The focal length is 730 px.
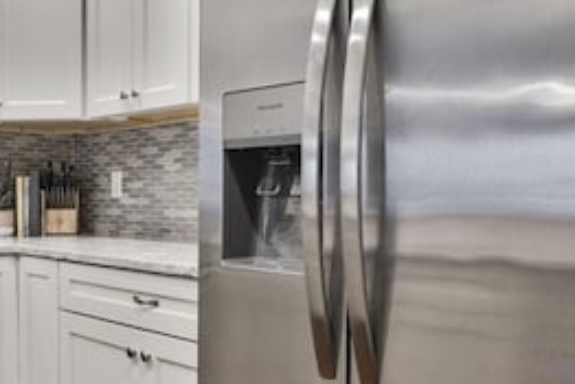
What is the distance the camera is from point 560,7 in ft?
3.48

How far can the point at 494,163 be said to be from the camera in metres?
1.11

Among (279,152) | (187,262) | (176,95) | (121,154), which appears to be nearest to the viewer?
(279,152)

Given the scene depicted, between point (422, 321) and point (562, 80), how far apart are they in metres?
0.40

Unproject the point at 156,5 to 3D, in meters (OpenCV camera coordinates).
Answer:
(-0.46, -0.65, 2.52)

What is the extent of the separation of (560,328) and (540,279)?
0.07 meters

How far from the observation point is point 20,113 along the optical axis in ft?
9.21

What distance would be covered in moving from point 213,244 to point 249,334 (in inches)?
7.9

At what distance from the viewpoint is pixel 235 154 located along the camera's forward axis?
1525mm

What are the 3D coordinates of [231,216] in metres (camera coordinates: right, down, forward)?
(-0.12, 0.05, 1.53)

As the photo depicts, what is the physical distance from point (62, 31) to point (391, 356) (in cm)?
211

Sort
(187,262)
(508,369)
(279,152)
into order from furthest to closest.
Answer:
(187,262) → (279,152) → (508,369)

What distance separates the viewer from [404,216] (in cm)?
121

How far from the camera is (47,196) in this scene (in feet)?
10.1

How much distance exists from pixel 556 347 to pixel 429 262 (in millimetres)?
210

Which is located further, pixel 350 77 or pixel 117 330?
pixel 117 330

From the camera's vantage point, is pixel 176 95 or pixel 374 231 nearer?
pixel 374 231

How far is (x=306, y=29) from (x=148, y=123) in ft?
5.49

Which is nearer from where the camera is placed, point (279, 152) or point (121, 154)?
point (279, 152)

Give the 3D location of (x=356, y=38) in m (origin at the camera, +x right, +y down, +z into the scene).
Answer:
(0.10, -0.25, 1.22)

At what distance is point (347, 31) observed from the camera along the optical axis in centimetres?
130

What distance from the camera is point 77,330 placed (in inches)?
89.3

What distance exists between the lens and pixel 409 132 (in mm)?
1204
